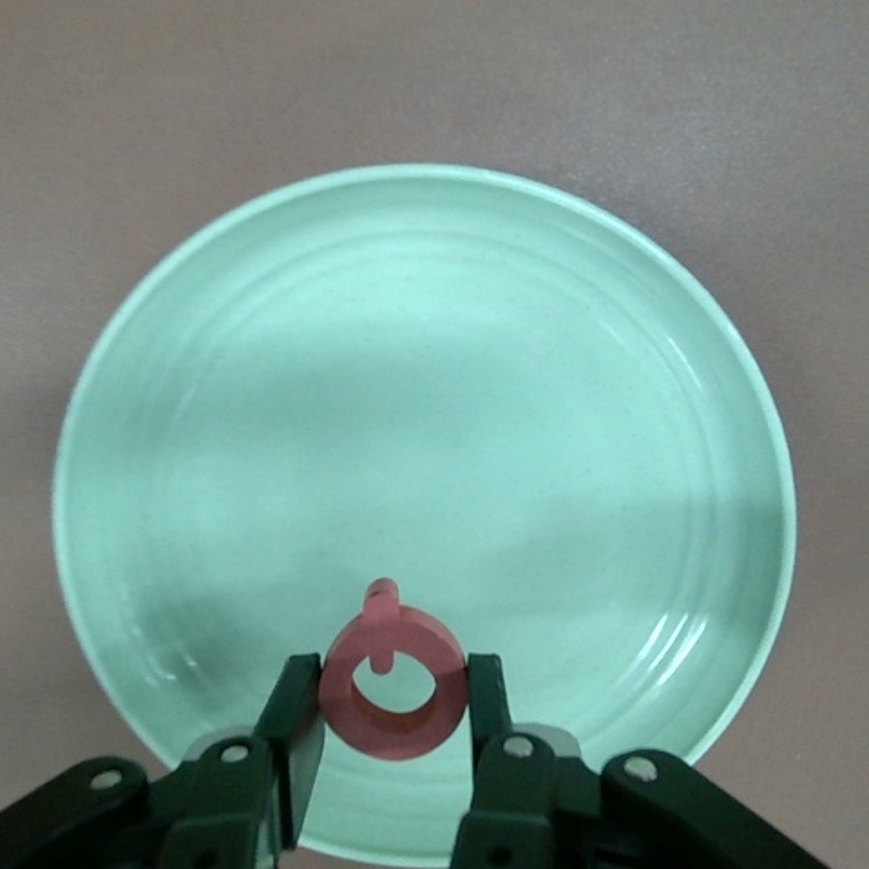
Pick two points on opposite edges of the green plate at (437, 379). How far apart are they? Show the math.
Real span ≈ 18.9 cm
Edge pixels: (59, 462), (790, 468)
Span in pixels = √((790 − 59)² + (468 − 462)²) = 731 px
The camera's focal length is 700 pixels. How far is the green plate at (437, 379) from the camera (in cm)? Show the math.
Distance = focal length × real span / span in pixels = 700 × 18.9 / 731 = 18.1 cm
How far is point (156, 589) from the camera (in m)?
0.21
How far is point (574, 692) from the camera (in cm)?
21.5
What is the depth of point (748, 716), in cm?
22.1
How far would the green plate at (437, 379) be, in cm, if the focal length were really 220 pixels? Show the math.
Distance = focal length × real span / span in pixels = 220 × 18.9 / 731 = 5.7 cm
